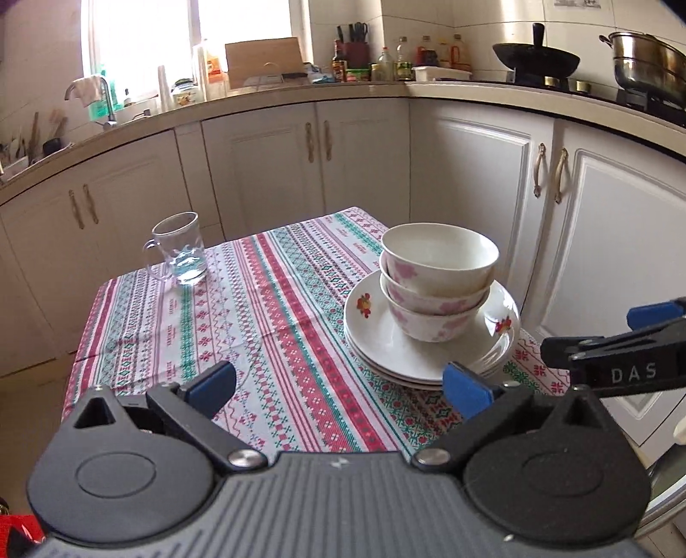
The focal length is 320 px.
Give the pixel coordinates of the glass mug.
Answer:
[178, 249]

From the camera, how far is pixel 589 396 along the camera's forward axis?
0.070 meters

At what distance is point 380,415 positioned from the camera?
0.874 feet

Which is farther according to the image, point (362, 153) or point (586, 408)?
point (362, 153)

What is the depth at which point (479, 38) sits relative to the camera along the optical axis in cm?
104.3

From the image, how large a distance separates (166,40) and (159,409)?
5.418ft

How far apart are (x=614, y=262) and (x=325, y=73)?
1.378 metres

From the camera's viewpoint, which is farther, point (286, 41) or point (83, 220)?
point (286, 41)

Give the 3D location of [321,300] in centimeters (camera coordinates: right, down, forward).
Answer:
(-2.4, 1.5, 41.3)

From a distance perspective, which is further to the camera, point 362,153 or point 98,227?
point 362,153

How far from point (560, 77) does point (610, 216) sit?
0.504 meters

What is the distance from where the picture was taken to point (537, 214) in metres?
0.710

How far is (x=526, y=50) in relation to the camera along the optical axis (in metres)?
0.620

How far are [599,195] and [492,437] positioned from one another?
75.8 cm

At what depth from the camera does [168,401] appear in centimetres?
8.5

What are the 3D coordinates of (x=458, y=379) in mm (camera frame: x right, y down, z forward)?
(50, 38, 124)

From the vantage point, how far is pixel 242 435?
0.257m

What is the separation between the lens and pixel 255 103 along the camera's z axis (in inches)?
32.41
